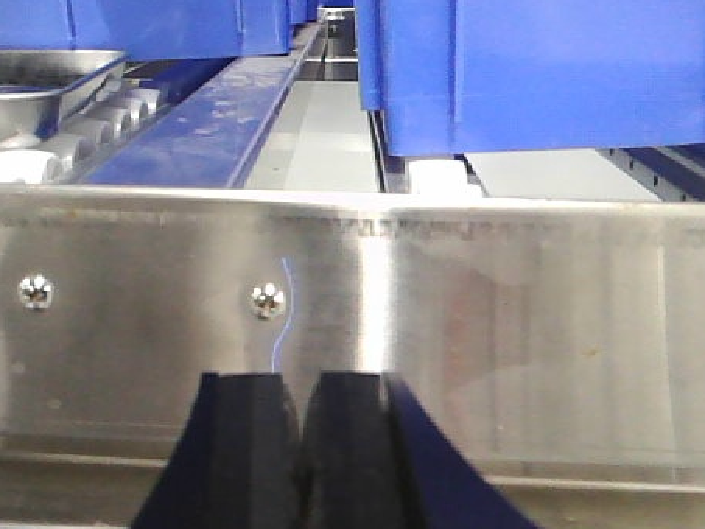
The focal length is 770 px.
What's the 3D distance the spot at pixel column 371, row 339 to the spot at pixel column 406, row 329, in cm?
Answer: 1.0 cm
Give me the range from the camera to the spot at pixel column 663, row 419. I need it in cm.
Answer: 21.5 cm
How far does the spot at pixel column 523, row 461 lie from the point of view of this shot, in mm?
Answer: 218 mm
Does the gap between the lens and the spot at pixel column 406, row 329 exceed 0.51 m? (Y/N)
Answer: N
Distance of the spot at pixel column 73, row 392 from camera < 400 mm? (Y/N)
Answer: Y
